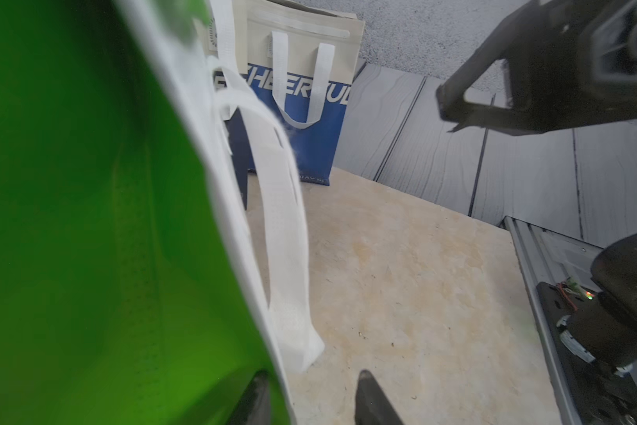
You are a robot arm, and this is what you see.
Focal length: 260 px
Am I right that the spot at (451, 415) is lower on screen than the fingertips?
Yes.
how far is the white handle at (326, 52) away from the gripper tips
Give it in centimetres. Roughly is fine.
It measures 44 centimetres.
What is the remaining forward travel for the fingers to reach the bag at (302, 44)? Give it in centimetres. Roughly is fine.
About 42 centimetres.
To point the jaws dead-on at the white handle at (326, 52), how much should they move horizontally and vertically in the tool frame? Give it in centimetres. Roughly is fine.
Move 4 centimetres to the right and 13 centimetres up.
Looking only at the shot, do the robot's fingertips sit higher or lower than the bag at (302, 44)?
The robot's fingertips are lower in the shot.
